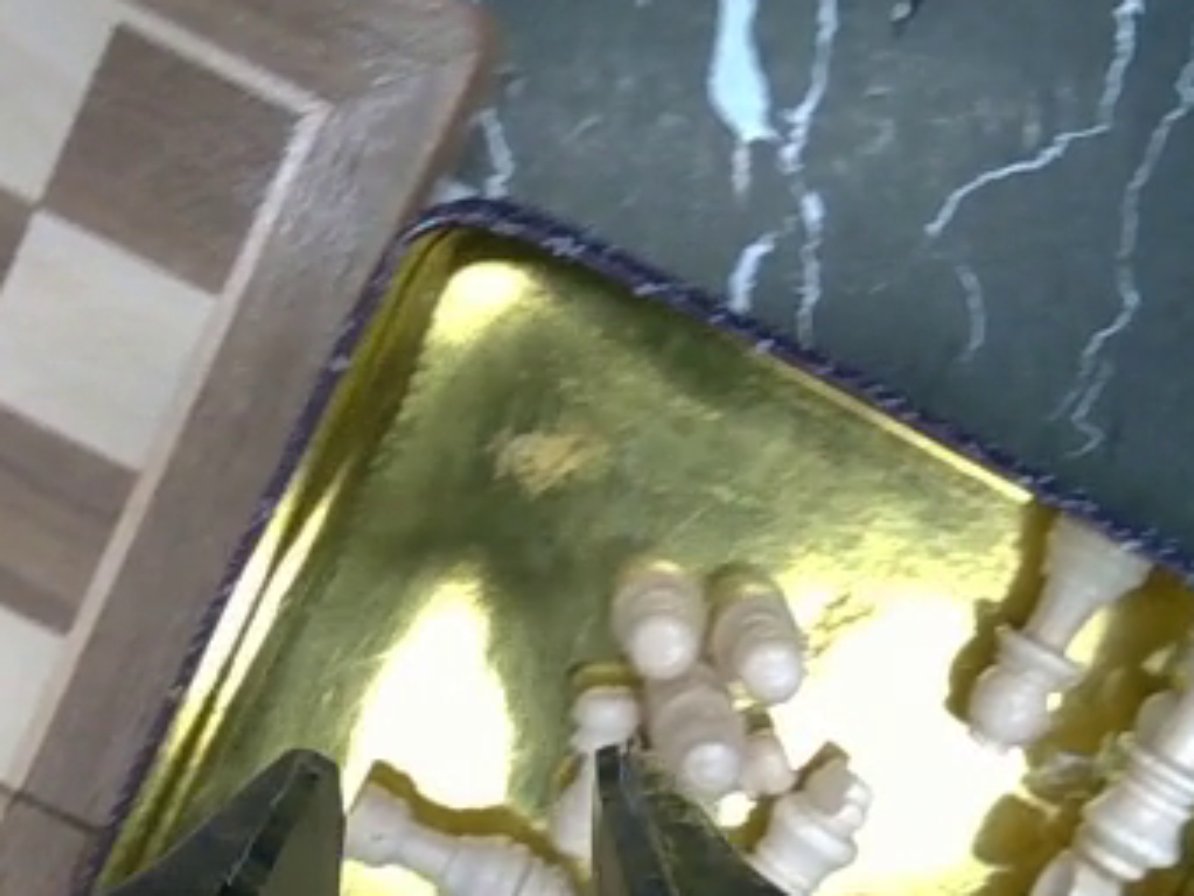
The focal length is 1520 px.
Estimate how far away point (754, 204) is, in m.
0.252
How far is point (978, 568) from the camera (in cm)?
25.8
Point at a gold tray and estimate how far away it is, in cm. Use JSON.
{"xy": [568, 425], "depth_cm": 25.4}
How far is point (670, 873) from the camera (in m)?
0.108
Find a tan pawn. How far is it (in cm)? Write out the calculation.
Pixel: (1073, 575)
Edge pixels: (1001, 749), (1103, 538)
Size in pixels = √((1103 − 1001)² + (749 − 538)²) = 234 px
Physical size ≈ 3.8 cm
Depth = focal length × physical size / size in pixels = 1520 × 3.8 / 234 = 24.7 cm
